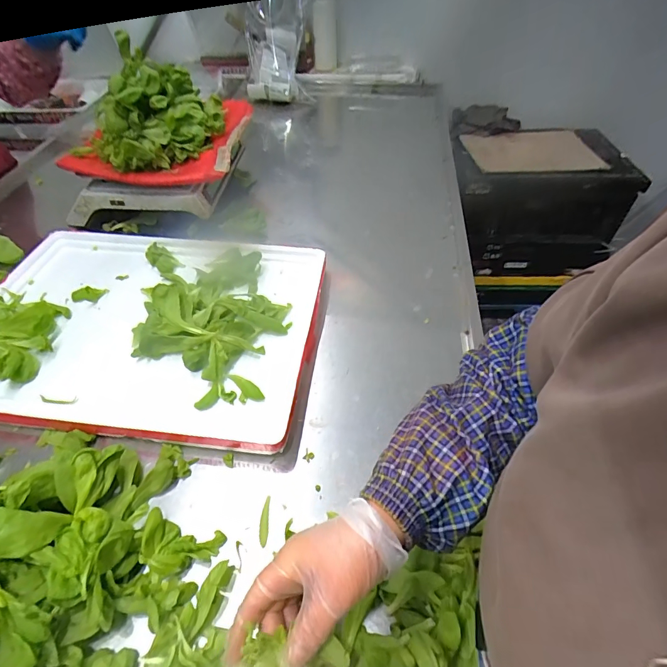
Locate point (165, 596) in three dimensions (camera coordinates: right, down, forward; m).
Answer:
(-0.163, 0.255, 0.391)

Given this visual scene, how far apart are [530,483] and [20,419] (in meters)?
0.59

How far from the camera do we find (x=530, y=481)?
0.23 metres

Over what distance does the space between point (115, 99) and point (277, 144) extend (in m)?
0.87

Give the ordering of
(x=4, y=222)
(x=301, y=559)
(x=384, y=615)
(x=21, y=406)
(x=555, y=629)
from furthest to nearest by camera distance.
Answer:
(x=4, y=222) > (x=21, y=406) > (x=384, y=615) > (x=301, y=559) > (x=555, y=629)

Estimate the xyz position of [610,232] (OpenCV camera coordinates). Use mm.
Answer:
(968, -355, 1412)

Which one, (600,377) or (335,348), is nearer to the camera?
(600,377)

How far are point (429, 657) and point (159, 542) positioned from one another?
11.36 inches

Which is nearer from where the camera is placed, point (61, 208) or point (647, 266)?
point (647, 266)

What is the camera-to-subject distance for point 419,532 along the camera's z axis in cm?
31.2

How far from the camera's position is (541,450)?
232 mm

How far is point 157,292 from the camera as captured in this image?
24.04 inches

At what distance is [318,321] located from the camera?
0.63 meters

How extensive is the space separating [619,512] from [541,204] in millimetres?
1324

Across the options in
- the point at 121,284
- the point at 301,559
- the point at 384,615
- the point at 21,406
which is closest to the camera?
the point at 301,559

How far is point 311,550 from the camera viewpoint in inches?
11.93

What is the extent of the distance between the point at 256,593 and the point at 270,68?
154.7cm

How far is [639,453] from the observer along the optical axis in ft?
0.59

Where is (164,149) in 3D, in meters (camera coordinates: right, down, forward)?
(-0.329, -0.359, 0.787)

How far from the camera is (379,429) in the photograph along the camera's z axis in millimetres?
541

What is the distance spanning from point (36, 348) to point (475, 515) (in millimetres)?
611

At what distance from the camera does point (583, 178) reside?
1220 millimetres

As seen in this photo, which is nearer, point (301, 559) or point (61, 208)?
point (301, 559)
